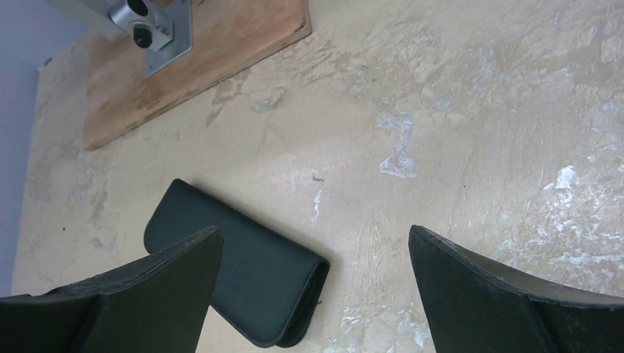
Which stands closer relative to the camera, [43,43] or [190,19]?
[190,19]

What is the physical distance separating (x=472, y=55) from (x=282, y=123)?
7.31 inches

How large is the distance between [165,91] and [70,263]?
0.321 meters

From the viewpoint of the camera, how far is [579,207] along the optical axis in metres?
0.202

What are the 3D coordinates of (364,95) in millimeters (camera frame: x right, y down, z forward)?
(43, -79, 294)

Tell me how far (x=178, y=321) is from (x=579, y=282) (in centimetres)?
22.7

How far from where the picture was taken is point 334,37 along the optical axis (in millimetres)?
323

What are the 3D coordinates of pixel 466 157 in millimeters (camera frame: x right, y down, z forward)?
(112, -18, 241)

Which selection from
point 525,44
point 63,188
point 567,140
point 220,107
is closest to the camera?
point 567,140

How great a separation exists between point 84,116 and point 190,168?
328 millimetres

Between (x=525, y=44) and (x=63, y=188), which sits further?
(x=63, y=188)

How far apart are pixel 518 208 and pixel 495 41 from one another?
13.0cm

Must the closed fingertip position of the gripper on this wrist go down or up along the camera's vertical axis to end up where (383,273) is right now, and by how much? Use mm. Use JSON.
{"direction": "down", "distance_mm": 48}

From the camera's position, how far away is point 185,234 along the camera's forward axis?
1.095 feet

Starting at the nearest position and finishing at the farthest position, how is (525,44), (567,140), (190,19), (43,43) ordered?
(567,140) → (525,44) → (190,19) → (43,43)

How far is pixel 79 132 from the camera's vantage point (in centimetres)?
56.6

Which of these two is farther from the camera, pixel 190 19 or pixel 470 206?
pixel 190 19

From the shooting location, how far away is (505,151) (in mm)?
228

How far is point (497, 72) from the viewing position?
0.240 m

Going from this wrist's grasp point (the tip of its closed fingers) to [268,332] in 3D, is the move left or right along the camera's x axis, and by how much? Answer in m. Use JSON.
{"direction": "left", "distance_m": 0.038}

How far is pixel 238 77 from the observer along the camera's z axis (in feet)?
1.256

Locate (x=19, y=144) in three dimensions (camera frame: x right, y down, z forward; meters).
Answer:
(-0.640, -0.078, 0.677)

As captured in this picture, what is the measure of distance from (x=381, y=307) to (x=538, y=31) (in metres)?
0.239

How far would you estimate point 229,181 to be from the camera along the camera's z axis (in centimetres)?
35.9

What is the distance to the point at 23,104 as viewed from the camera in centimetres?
70.5

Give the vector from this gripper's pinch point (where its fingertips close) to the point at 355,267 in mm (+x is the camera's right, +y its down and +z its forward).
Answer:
(34, 46, 120)

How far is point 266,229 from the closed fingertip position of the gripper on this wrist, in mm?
156
